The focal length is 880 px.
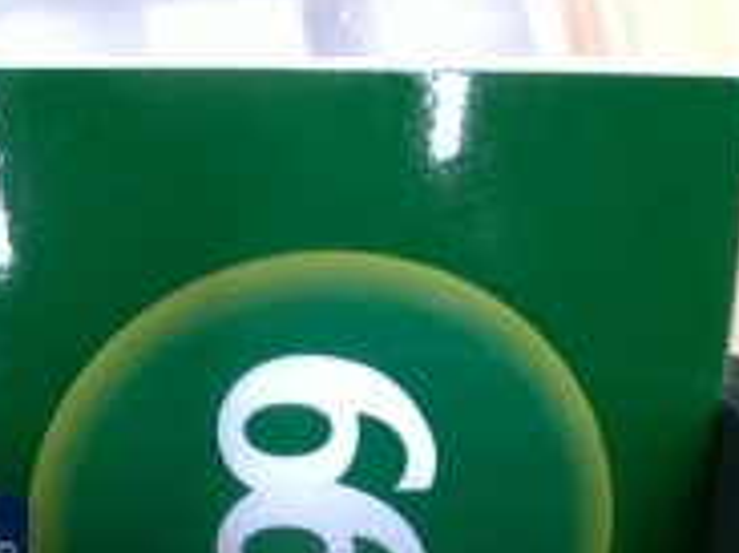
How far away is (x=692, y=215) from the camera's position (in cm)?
8.2

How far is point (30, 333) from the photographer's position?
7.5 cm

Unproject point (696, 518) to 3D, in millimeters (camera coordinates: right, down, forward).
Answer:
(30, 23, 88)

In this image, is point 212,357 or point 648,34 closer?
point 212,357

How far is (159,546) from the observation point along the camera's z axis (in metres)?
0.079

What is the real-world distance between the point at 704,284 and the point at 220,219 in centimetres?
4.3

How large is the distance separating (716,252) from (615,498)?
2.4 centimetres

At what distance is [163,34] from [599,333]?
0.965ft

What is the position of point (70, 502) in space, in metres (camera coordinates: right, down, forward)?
(-0.028, 0.021, 0.077)

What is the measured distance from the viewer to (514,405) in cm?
8.2

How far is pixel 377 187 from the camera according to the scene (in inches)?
3.05

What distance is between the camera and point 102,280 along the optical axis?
7.5 cm

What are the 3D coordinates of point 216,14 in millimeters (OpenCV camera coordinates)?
(-61, -103, 346)

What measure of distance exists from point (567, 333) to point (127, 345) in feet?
0.129

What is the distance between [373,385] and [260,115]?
0.026m

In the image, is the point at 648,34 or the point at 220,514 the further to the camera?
the point at 648,34

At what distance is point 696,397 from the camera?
0.281 ft

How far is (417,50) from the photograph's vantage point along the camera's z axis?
297mm

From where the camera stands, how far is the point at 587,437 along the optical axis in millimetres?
84

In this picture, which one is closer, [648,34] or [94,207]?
[94,207]
